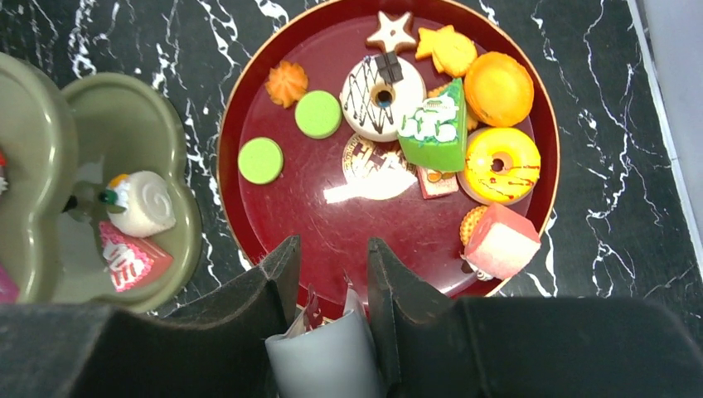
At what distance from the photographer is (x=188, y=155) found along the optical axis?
1.211 feet

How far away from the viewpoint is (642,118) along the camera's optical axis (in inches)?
12.31

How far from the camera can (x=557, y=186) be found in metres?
0.296

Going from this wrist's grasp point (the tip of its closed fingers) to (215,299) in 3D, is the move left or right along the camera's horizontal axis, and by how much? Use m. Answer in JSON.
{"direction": "left", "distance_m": 0.022}

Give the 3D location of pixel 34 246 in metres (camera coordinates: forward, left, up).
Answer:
(0.233, 0.208, -0.029)

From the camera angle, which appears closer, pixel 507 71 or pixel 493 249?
pixel 493 249

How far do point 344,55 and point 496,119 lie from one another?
0.155 meters

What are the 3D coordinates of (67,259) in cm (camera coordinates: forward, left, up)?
(38.0, 30.5, -6.1)

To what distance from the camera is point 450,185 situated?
297mm

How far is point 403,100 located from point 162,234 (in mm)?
274

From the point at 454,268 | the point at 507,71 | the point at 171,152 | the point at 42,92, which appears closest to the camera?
the point at 42,92

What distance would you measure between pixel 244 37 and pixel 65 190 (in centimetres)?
21.8

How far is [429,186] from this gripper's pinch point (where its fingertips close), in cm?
16.9

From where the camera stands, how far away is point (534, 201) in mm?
313

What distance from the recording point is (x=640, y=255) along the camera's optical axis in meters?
0.311

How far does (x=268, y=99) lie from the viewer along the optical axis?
354 millimetres

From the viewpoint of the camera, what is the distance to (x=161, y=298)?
35.5 centimetres

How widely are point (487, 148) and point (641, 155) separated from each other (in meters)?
0.143

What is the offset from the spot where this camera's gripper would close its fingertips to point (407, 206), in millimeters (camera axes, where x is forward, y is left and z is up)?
(186, -59, 14)

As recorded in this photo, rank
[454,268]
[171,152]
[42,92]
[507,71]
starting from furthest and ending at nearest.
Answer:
[171,152], [454,268], [507,71], [42,92]

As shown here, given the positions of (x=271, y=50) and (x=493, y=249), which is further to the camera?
(x=271, y=50)

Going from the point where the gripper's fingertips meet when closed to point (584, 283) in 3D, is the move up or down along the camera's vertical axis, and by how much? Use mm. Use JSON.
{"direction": "down", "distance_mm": 54}

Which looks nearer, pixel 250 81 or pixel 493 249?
pixel 493 249

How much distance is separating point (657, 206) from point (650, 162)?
0.039 metres

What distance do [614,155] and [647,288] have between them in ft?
0.391

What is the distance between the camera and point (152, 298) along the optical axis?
35.8 centimetres

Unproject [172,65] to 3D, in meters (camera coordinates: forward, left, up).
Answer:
(0.374, 0.188, 0.144)
